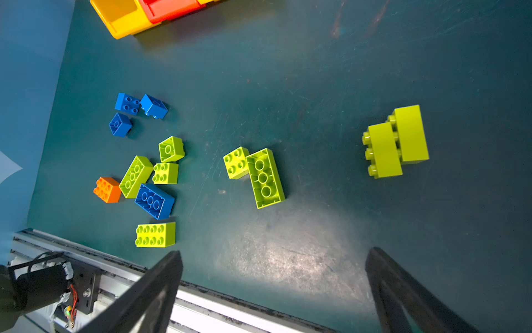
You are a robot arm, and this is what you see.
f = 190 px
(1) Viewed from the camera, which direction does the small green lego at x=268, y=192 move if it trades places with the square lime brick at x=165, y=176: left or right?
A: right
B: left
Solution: B
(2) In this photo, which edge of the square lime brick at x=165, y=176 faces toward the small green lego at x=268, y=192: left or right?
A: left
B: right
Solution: B
